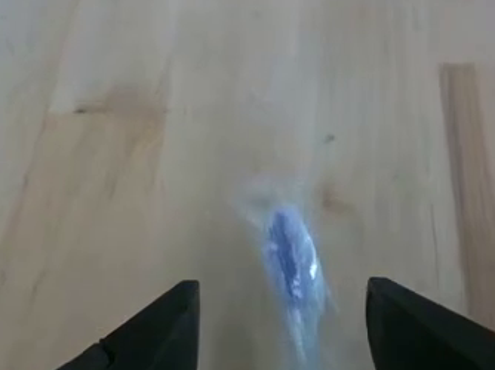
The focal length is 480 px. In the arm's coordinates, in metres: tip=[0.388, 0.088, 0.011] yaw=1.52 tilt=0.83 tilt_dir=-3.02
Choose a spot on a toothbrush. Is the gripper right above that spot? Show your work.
Toothbrush: pixel (294, 265)
Spot straight below the gripper: (301, 325)
Gap right in the image ≈ -0.001 m
Gap up in the image ≈ 0.017 m
Image right, in the arm's axes = (cos(yaw), sin(yaw)) = (cos(1.52), sin(1.52)) = (0.051, 0.999)
Image up, in the arm's axes = (-sin(yaw), cos(yaw)) = (-0.999, 0.051)
Move = gap right · image right + gap up · image up = -0.001 · (0.051, 0.999) + 0.017 · (-0.999, 0.051) = (-0.017, 0.000) m
New position = tip + move = (0.388, 0.088) + (-0.017, 0.000) = (0.371, 0.088) m
Distance to move = √((-0.017)² + 0.000²) = 0.017 m
Lined up (within 0.02 m)? 0.017 < 0.02, so yes
